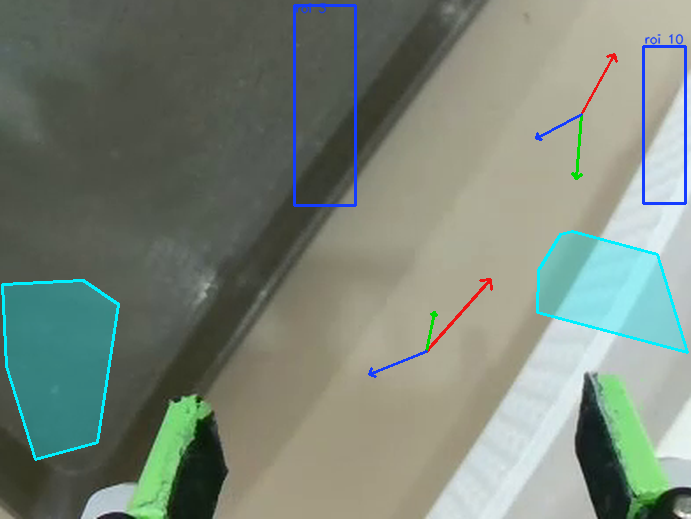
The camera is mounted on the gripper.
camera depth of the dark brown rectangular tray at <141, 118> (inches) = 9.7
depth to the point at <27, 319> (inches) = 9.4
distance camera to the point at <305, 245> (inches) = 9.9
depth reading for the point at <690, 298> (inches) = 10.2
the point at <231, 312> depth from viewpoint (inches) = 9.7
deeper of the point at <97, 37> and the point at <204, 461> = point at <97, 37>
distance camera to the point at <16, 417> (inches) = 9.2
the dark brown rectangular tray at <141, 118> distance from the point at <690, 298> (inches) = 9.9
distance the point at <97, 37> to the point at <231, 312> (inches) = 5.2
